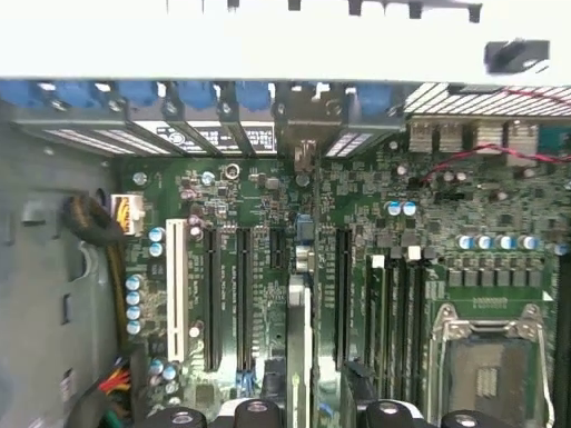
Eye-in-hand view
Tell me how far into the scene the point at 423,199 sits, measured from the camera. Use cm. 27.4 centimetres
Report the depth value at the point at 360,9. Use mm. 293 millimetres
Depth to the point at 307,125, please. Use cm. 16.2 centimetres
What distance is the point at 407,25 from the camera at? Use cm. 12.3 centimetres
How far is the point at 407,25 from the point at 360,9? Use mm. 190 millimetres
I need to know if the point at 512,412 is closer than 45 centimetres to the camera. yes
